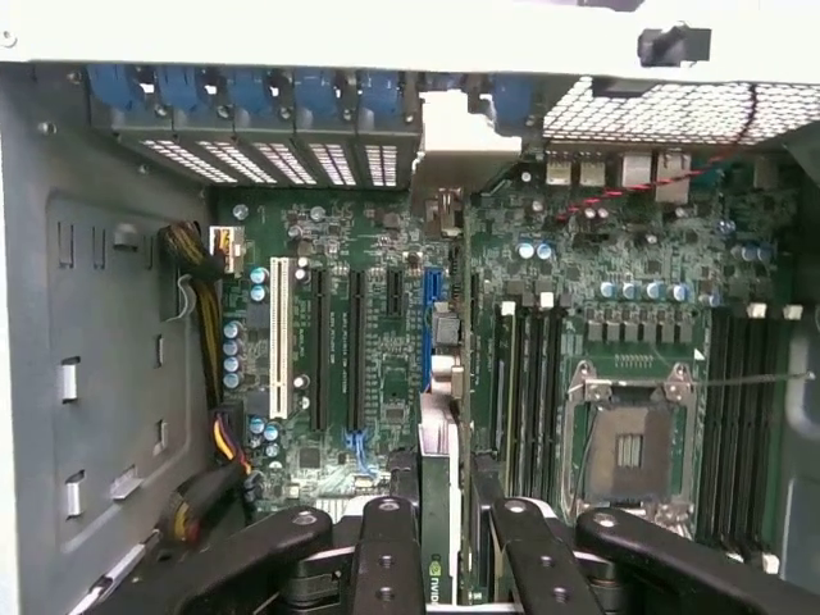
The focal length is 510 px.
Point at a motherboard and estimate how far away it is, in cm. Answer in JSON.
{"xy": [598, 301], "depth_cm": 28.1}
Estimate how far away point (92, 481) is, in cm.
17.3
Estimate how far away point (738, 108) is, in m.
0.18
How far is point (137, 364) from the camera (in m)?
0.20
